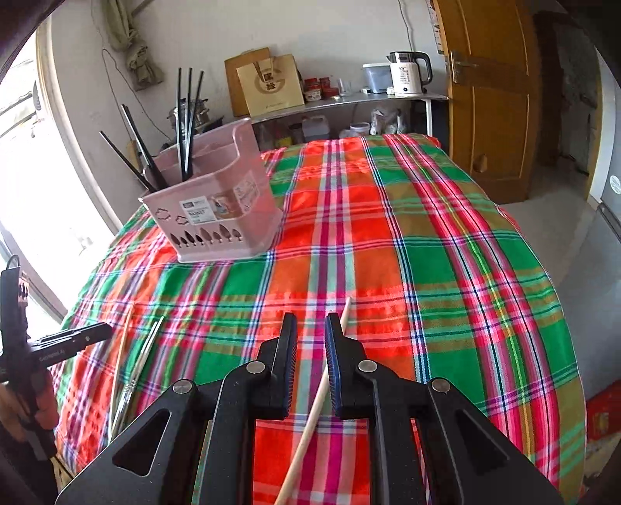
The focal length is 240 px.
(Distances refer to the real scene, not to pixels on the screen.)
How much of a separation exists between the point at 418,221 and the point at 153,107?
6.329ft

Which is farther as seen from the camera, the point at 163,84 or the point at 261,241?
the point at 163,84

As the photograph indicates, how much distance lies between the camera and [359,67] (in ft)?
3.58

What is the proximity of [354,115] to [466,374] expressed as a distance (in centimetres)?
157.2

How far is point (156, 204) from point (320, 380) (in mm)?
258

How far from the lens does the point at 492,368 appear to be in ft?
0.41

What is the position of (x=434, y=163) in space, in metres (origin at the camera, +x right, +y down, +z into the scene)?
(0.218, -0.168, 0.348)

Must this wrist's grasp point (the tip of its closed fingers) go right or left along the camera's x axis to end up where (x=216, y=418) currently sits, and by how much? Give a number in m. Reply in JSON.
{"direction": "left", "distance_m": 0.027}

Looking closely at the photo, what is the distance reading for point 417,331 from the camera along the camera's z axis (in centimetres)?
16.5

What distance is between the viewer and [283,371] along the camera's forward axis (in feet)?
0.26

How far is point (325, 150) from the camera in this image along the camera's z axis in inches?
18.99

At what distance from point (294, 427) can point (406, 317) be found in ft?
0.39

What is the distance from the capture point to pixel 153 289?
274 millimetres

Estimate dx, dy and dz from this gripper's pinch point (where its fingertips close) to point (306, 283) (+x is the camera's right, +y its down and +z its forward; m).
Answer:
(-0.004, -0.015, 0.096)

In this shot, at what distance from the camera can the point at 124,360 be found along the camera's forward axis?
199 millimetres

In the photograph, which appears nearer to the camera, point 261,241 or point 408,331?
point 408,331

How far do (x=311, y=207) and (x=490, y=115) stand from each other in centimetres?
134.3

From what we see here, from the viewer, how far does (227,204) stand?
0.23 meters

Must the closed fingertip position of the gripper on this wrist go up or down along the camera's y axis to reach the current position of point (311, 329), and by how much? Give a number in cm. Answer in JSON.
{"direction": "down", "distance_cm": 2.0}

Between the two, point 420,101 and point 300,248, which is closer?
point 300,248

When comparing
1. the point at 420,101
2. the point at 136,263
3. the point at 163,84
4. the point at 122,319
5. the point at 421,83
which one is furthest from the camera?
the point at 163,84

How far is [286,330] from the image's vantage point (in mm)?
104

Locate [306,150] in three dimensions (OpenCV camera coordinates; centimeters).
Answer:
(-0.5, -24.4, 49.2)

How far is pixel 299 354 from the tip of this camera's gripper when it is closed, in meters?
0.06

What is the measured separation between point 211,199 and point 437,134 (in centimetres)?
126.4

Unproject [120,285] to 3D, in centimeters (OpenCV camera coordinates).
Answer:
(-31.1, 4.0, 30.3)

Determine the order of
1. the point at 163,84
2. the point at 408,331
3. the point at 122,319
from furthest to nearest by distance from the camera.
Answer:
the point at 163,84
the point at 122,319
the point at 408,331
